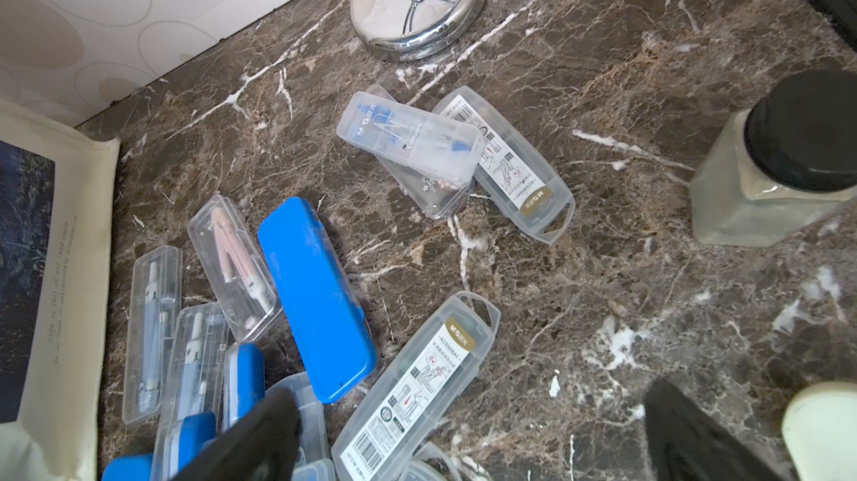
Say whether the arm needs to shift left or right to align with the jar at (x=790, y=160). right
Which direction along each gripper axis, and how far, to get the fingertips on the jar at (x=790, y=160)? 11.6 cm right; 4.2 cm up; 6.1 cm forward
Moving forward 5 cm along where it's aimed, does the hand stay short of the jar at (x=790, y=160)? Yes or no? yes
